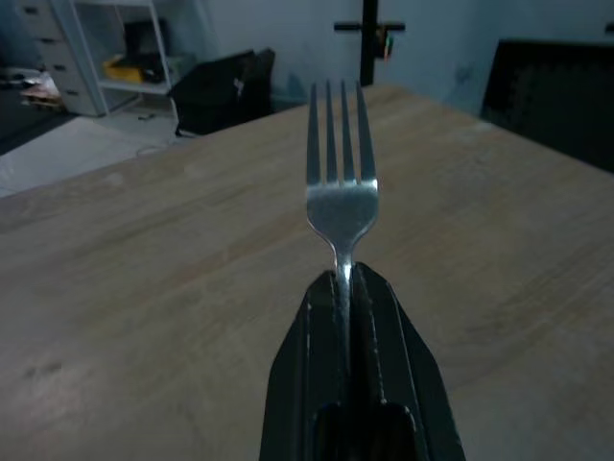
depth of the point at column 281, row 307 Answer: 0.293 m from the camera.
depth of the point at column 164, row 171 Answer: 0.447 m from the camera.
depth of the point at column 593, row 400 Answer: 0.229 m from the camera.
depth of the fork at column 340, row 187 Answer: 0.127 m from the camera.
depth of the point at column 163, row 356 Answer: 0.264 m from the camera.
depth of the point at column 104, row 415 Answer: 0.235 m from the camera.
